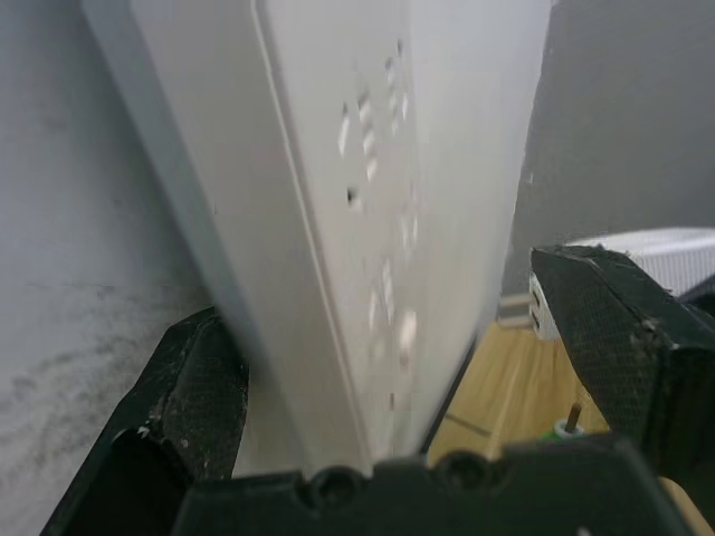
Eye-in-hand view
[request] How far does pixel (149,204) lie from the point of view of this shot? Reply in plain English.
[reply] Pixel (149,204) sits about 7.8 centimeters away.
[request] Does pixel (231,344) or pixel (294,63) sit farther from the camera? Reply in plain English.
[reply] pixel (231,344)
[request] Range to pixel (155,374)? Reply in plain English.
[reply] Its depth is about 7.0 centimeters.
[request] How far does the camera sit from pixel (272,130)? Reply in plain English.
[reply] It's roughly 6.3 centimeters from the lens.
[request] Depth to pixel (133,350), please. Reply in plain English.
[reply] Pixel (133,350) sits about 8.3 centimeters away.
[request] Tell me the distance from the camera to pixel (6,325). Reply in plain English.
[reply] Roughly 6.4 centimeters.
